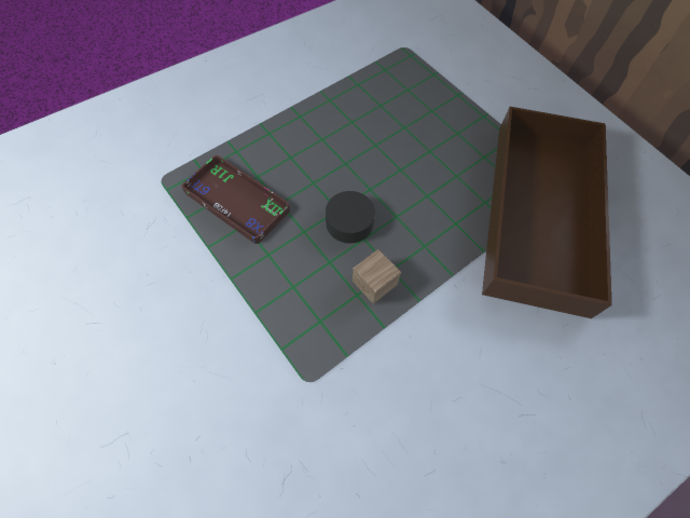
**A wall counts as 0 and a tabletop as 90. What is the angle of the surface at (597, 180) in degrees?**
About 0°.

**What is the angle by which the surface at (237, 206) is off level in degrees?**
About 0°.

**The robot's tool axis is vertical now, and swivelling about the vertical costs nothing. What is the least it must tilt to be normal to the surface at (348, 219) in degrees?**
About 0°.

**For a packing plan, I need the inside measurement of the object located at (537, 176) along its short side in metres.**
About 0.109 m.

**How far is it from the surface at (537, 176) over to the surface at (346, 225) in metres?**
About 0.250 m.

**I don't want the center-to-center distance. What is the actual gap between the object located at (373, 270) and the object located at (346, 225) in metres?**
About 0.032 m.

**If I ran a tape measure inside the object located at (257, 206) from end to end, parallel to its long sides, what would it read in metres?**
About 0.114 m.

